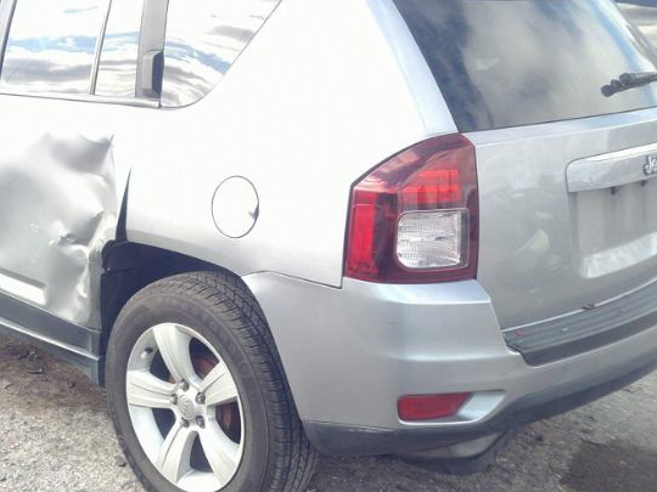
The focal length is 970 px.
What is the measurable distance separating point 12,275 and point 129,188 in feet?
2.59

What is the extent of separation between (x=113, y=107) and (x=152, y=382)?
92 cm

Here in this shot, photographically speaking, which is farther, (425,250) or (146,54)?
(146,54)

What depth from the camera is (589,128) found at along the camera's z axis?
2962 millimetres

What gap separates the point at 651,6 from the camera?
6554 millimetres

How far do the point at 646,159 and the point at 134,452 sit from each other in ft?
6.22

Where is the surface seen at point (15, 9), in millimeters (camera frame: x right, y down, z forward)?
(-1195, -909, 3596)

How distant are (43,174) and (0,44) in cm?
66

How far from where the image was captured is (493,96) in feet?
9.14

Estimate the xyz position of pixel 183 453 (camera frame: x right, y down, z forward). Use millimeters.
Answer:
(-466, 668, 3080)

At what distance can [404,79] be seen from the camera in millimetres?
2613

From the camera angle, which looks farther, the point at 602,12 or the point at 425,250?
the point at 602,12

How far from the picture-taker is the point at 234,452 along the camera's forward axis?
9.65ft

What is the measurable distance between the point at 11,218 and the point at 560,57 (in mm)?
1947

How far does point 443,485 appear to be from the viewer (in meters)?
3.59

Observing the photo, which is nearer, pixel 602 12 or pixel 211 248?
pixel 211 248

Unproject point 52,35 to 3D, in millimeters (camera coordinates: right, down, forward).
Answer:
(-1001, -767, 3438)

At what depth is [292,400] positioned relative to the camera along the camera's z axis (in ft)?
9.16

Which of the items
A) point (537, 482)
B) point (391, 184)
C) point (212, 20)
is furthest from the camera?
point (537, 482)

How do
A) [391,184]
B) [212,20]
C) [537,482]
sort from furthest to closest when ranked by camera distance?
[537,482] > [212,20] > [391,184]

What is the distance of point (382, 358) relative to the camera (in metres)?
2.58

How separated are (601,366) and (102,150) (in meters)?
1.67

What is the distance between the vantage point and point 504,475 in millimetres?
3679
